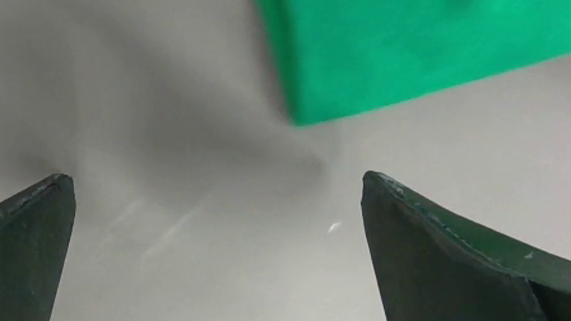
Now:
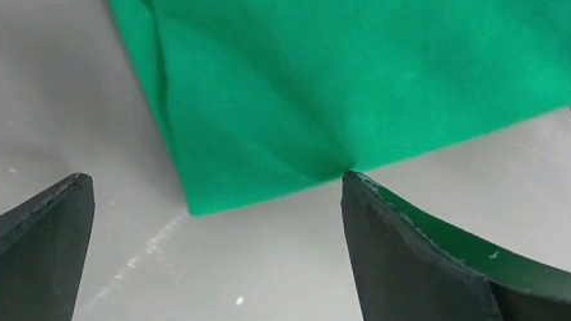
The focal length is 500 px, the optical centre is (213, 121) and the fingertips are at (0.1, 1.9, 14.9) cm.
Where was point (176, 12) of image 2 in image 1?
out of view
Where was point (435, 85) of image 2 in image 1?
out of view
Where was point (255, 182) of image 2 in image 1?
[378, 83]
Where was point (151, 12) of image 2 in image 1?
out of view
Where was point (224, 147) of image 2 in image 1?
[351, 39]
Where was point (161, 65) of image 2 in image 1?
out of view
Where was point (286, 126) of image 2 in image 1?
[422, 14]
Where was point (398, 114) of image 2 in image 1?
out of view
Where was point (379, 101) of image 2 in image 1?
out of view
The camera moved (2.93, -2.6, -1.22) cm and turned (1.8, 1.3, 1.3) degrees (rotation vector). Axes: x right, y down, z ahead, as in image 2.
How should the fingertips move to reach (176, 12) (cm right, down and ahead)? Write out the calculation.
Match in image 1: out of view, so can't triangulate
Depth ≈ 13.7 cm
Right of the camera = (x − centre x) × depth / focal length = (176 − 213) × 13.7 / 500 = -1.0 cm
Down from the camera = (y − centre y) × depth / focal length = (12 − 121) × 13.7 / 500 = -3.0 cm
From the fingertips = (right, down, depth) − fingertips = (-1.0, -3.0, 13.7) − (0.1, 1.9, 14.9) = (-1.1, -4.9, -1.2) cm
Between the fingers? no
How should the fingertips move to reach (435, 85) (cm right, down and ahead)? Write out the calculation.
Match in image 1: out of view, so can't triangulate
Depth ≈ 13.1 cm
Right of the camera = (x − centre x) × depth / focal length = (435 − 213) × 13.1 / 500 = 5.8 cm
Down from the camera = (y − centre y) × depth / focal length = (85 − 121) × 13.1 / 500 = -0.9 cm
From the fingertips = (right, down, depth) − fingertips = (5.8, -0.9, 13.1) − (0.1, 1.9, 14.9) = (5.7, -2.8, -1.8) cm
Between the fingers? no
